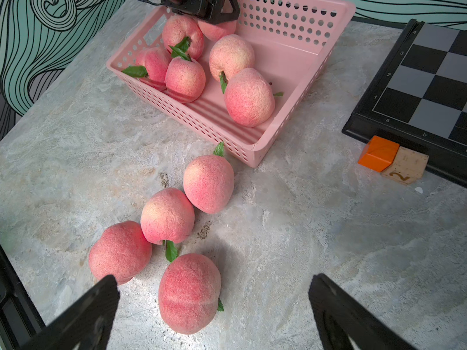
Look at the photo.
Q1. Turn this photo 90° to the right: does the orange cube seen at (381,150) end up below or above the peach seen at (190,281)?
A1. below

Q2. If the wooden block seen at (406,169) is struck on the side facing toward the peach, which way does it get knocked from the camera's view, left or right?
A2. right

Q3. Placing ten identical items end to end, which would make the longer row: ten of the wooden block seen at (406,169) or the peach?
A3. the peach

